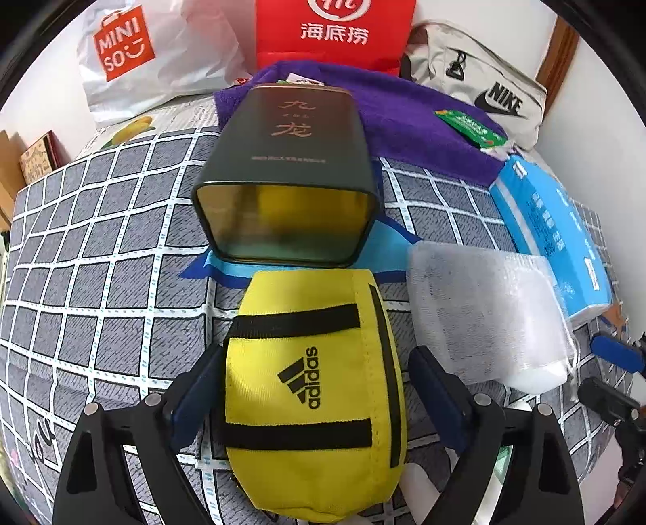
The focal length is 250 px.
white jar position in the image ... not visible
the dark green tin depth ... 9.3 centimetres
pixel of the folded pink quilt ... can't see any folded pink quilt
